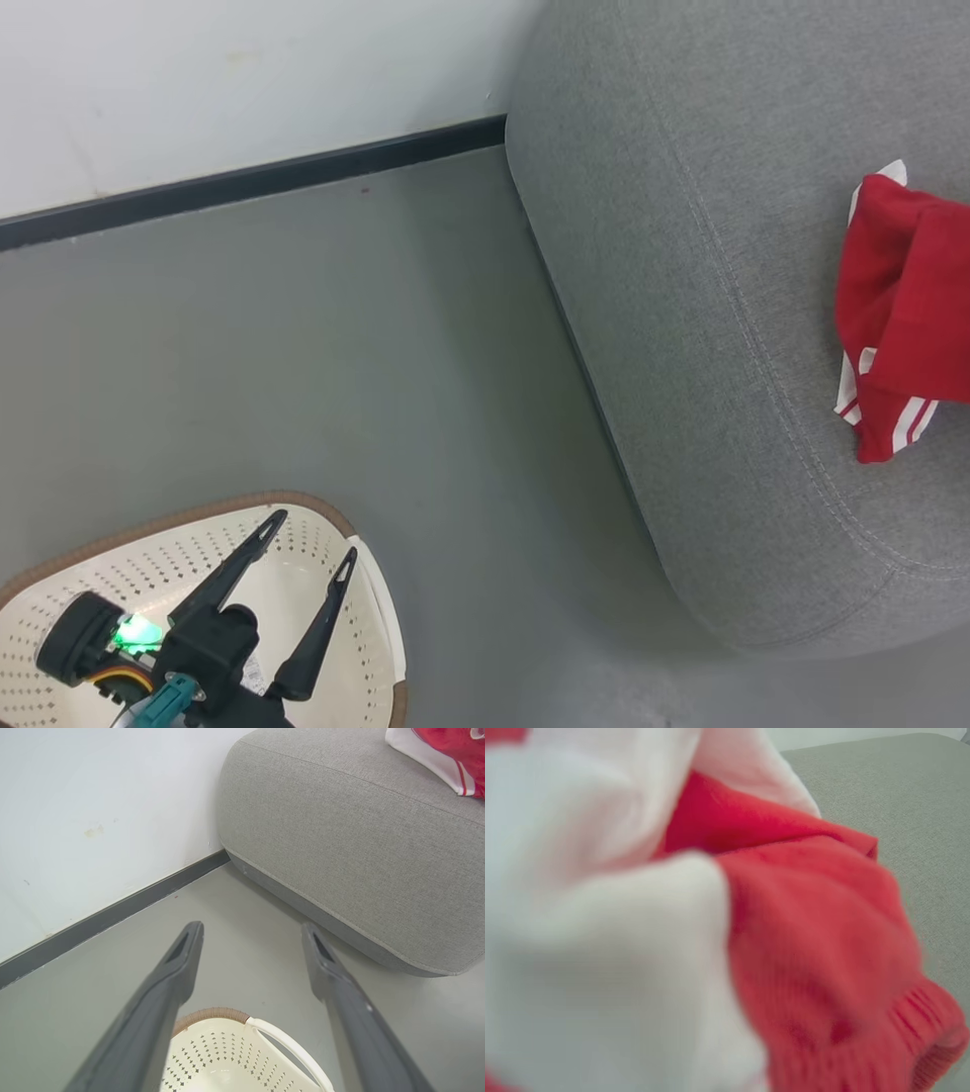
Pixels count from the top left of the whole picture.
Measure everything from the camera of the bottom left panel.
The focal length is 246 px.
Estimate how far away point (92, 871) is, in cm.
46.2
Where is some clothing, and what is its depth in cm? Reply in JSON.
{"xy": [476, 759], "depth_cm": 25.7}
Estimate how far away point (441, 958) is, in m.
0.352
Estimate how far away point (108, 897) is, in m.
0.516
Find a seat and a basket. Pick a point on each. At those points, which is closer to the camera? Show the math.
Seat: at (355, 854), depth ~ 36.1 cm
Basket: at (208, 1014), depth ~ 29.0 cm
Compare the depths: 29.0 < 36.1
Closer to the camera: basket
